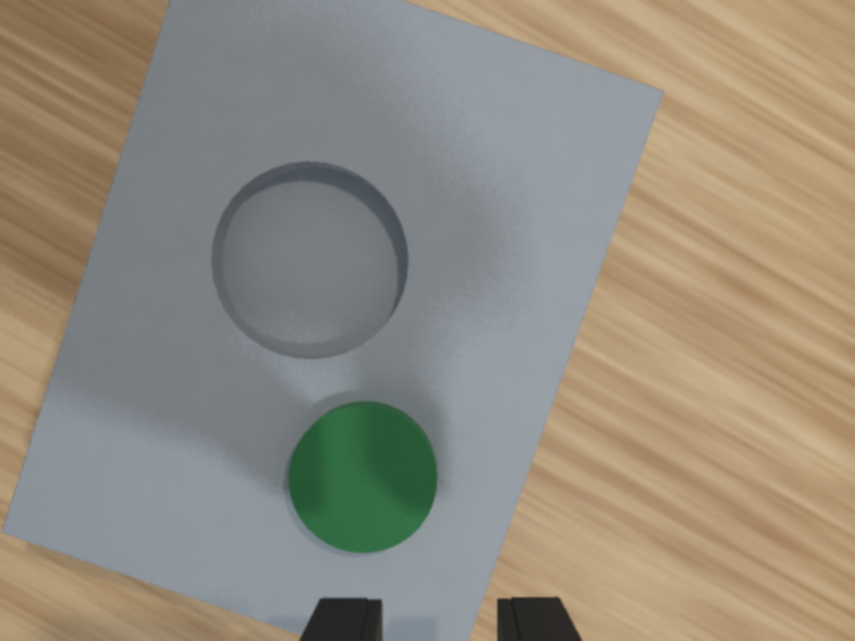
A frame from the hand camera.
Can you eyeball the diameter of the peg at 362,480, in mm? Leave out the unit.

33

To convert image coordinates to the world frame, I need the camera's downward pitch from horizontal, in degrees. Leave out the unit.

87

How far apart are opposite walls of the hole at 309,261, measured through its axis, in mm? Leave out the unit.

45

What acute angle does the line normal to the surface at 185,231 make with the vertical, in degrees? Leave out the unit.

0

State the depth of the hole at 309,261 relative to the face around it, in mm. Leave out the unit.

8

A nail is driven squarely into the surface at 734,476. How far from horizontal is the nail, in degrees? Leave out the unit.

90

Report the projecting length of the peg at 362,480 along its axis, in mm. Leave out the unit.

6

